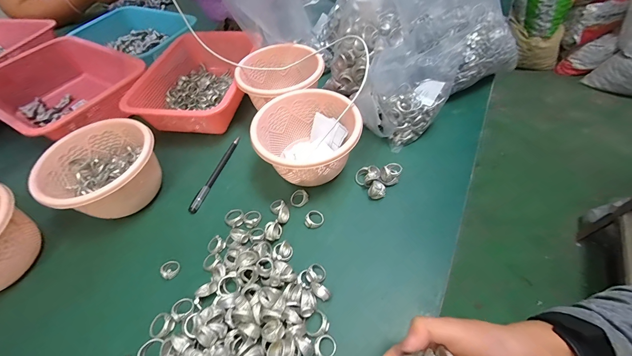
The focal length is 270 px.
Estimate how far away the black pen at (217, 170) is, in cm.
44.0
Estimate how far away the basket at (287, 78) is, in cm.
48.8
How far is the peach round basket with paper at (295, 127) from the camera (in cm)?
40.4
